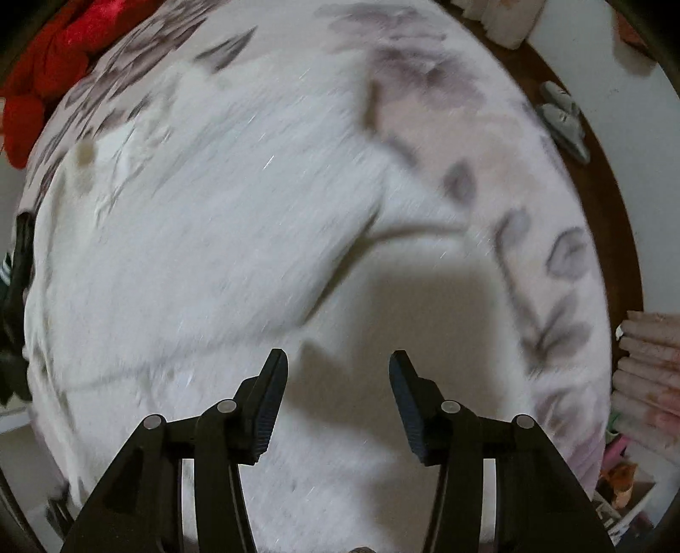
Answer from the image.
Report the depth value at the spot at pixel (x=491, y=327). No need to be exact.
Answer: Somewhere near 18 cm.
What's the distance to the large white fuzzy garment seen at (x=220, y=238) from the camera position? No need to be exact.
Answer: Roughly 20 cm from the viewpoint.
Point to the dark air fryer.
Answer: There isn't a dark air fryer in this view.
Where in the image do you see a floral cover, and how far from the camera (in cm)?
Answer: (x=531, y=222), 18 cm
